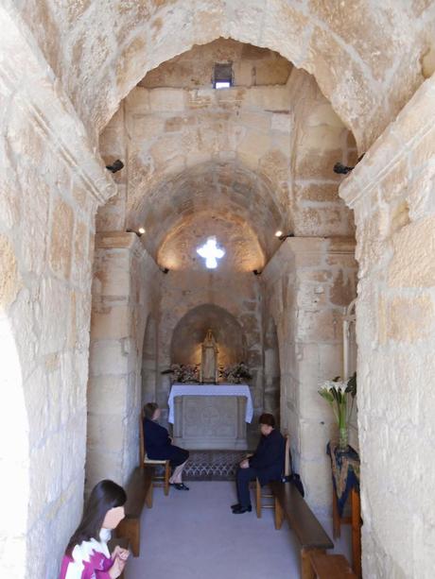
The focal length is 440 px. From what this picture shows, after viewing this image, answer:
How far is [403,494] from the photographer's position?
185 cm

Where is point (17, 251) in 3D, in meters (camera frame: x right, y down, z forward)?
(-0.67, -0.13, 1.48)

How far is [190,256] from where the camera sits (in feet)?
26.1

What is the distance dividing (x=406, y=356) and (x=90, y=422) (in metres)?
3.37

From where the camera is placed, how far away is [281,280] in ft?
18.2

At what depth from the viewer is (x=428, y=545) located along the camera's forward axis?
5.33 feet

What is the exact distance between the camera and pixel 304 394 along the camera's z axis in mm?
4422

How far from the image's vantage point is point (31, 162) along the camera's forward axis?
1.60 metres

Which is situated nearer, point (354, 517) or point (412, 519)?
point (412, 519)

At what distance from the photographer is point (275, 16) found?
2459 mm

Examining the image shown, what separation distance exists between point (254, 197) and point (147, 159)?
62.7 inches

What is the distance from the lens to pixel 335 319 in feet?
14.8

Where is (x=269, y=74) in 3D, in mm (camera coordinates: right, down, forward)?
(550, -2258, 4594)

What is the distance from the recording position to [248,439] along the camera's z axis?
725 cm

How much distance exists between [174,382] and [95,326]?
330cm

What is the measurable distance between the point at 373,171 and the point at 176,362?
6424mm

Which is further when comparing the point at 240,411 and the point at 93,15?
the point at 240,411

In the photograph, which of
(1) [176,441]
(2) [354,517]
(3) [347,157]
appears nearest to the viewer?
(2) [354,517]

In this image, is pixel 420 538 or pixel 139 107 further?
pixel 139 107

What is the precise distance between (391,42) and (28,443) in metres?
2.24

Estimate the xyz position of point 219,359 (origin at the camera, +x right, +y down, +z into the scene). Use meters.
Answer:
(0.04, 1.30, 8.16)

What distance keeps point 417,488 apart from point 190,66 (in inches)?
172

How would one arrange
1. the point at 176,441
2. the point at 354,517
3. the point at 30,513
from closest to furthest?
the point at 30,513, the point at 354,517, the point at 176,441
